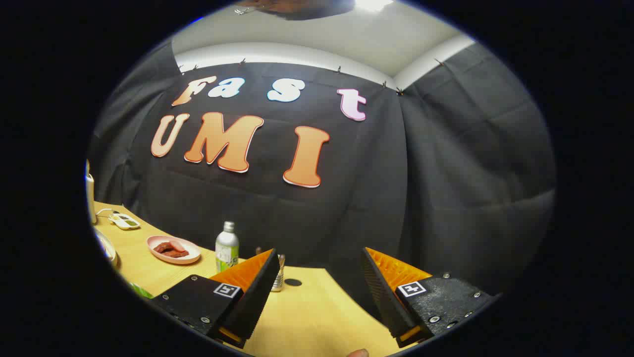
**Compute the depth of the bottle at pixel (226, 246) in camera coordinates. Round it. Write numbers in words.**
Thirty-three centimetres.

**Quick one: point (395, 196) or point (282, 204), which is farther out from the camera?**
Point (395, 196).

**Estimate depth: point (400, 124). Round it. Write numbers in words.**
Eighty-seven centimetres.

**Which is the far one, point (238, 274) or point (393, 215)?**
Point (393, 215).

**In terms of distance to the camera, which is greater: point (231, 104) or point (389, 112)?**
Point (389, 112).

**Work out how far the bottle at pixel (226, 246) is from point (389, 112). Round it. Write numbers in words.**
One hundred thirteen centimetres.

